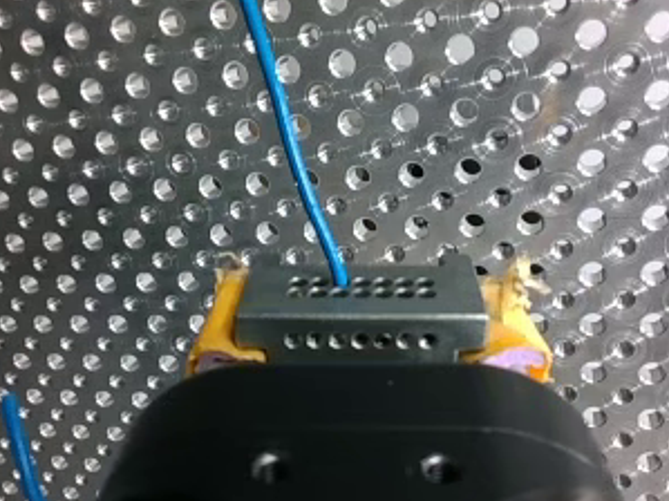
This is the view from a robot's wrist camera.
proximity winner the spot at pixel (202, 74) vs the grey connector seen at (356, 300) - the grey connector seen at (356, 300)
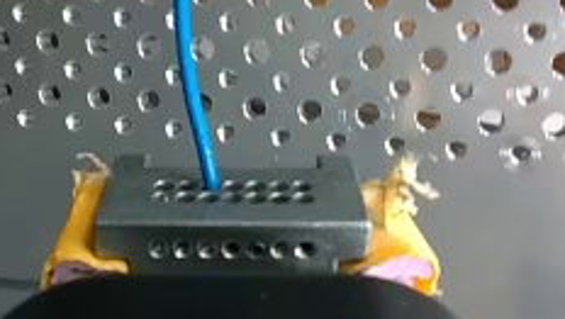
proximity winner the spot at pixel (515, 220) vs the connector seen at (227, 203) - the connector seen at (227, 203)
